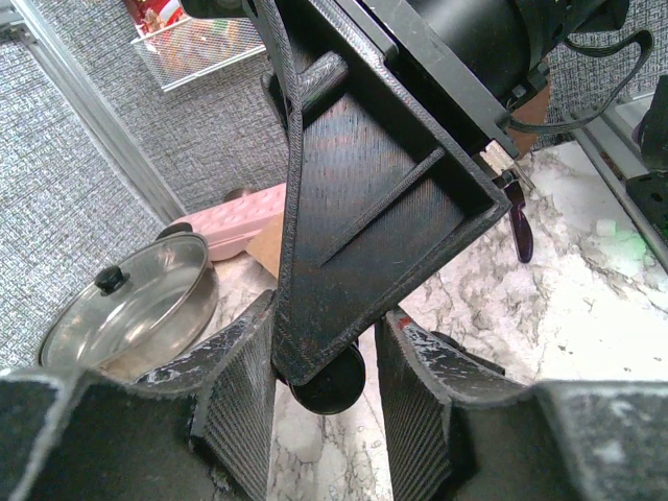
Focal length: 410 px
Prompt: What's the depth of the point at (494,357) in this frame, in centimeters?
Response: 35.8 cm

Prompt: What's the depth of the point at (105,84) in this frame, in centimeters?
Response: 71.1 cm

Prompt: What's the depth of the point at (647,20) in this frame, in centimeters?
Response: 54.2 cm

